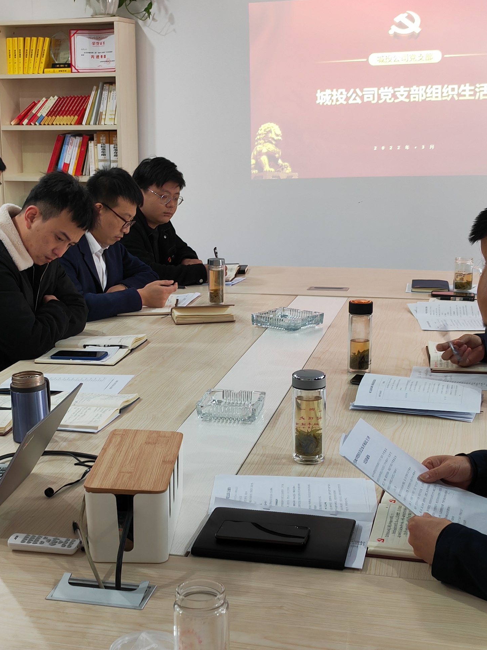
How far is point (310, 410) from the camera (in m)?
2.213
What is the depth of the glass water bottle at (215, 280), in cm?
408.2
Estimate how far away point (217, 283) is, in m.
4.048
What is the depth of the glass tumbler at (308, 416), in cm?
224.6
